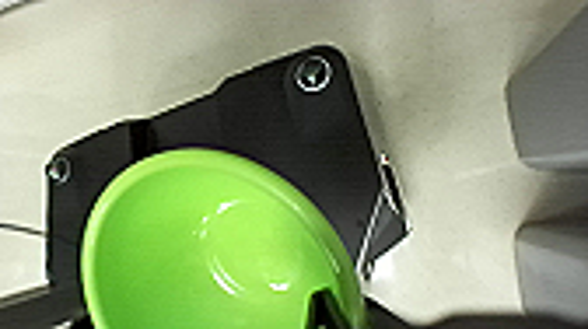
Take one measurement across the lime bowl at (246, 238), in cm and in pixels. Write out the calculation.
Real size ≈ 11.4 cm
Edges: (85, 238), (337, 238)
Size in the image = 337 − 85 = 252 px
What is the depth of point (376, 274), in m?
0.72
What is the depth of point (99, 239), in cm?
14.1
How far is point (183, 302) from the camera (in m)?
0.16
